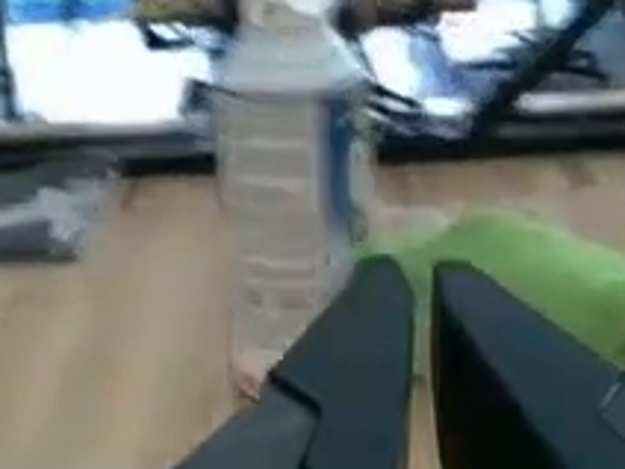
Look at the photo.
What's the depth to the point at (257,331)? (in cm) 43.4 centimeters
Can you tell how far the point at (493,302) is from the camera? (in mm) 93 millimeters
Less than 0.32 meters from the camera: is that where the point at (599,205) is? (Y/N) N
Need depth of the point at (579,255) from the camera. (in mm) 436 millimeters
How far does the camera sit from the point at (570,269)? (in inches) 16.8 inches
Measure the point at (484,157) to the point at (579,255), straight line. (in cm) 34.9 centimeters
